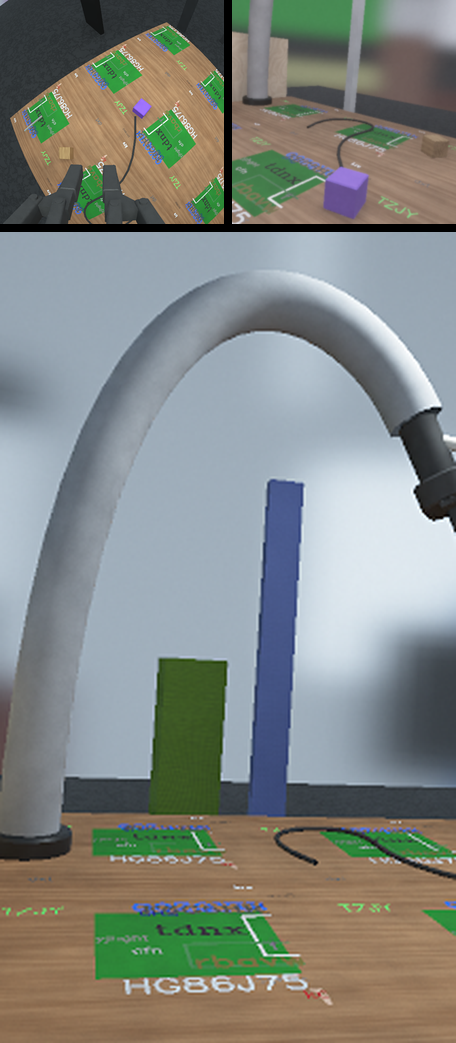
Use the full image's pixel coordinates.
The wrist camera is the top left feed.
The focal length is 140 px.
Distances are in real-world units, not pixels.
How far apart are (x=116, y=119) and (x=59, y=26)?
5.504ft

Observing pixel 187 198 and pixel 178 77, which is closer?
pixel 187 198

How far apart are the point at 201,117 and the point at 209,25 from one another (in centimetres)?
195.3

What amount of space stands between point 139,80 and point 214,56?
1.461 m

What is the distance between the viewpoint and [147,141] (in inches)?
15.18

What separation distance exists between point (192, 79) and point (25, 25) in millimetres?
2328

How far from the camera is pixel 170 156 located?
14.53 inches

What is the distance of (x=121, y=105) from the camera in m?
0.419

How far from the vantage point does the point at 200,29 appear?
4.491 feet

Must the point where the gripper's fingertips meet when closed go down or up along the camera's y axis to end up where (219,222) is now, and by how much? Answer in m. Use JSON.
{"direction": "down", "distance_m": 0.340}

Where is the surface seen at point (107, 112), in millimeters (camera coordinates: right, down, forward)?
(-15, 1, 416)

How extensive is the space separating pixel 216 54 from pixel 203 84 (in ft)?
4.492

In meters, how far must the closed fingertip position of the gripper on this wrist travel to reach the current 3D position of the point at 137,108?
0.290

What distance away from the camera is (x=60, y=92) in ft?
1.451

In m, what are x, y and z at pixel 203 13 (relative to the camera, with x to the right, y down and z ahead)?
(1.454, -1.526, 1.484)

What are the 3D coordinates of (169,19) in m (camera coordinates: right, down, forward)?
(0.740, -1.168, 1.419)

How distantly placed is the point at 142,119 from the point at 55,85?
1.010 feet

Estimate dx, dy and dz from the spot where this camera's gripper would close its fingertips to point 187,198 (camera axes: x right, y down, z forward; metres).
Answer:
(0.246, 0.214, 0.222)

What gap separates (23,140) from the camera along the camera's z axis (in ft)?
1.322

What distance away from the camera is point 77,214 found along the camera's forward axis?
33.1 centimetres

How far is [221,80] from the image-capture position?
0.428 meters

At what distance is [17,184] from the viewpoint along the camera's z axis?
0.971m
